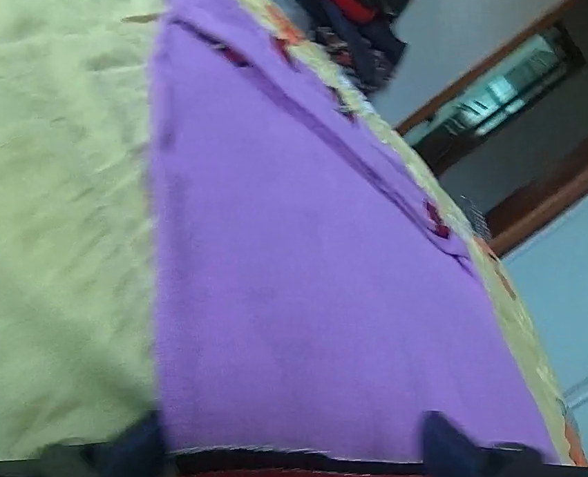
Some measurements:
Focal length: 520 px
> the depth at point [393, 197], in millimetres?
Depth: 531 mm.
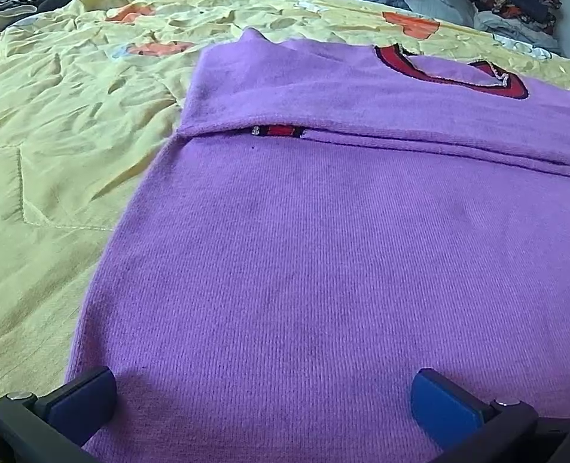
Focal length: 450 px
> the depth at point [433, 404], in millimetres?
Depth: 118 mm.
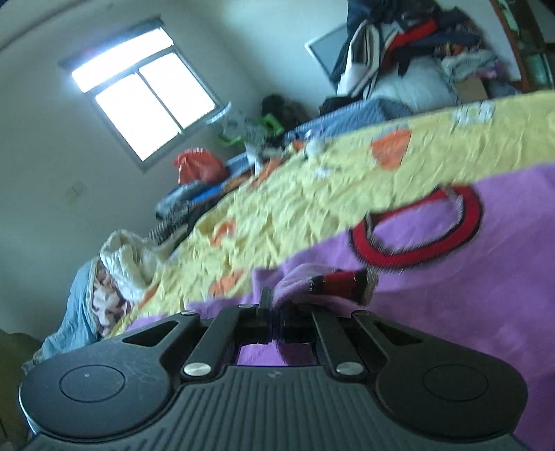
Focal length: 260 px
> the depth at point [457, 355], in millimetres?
Depth: 52 mm.
